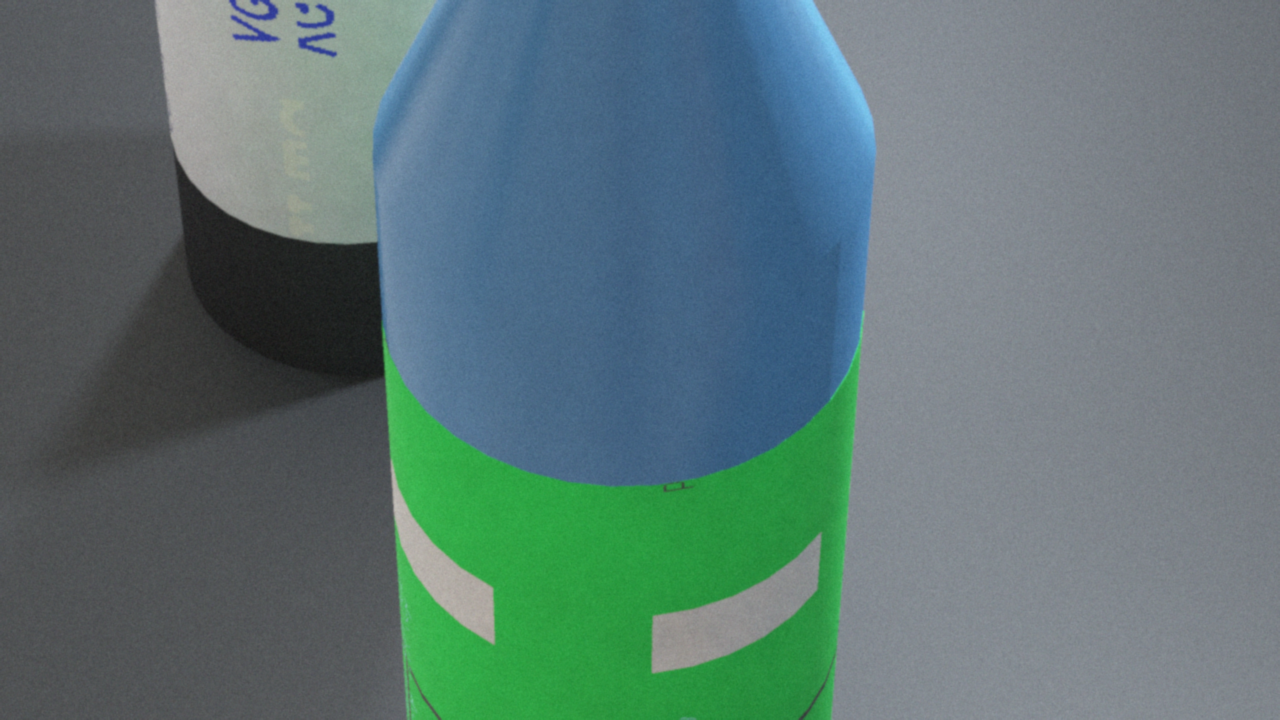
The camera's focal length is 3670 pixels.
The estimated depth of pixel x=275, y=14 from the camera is 70 cm.
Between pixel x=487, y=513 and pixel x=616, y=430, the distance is 3 cm.
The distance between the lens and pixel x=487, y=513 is 57 cm.
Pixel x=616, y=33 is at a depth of 51 cm.
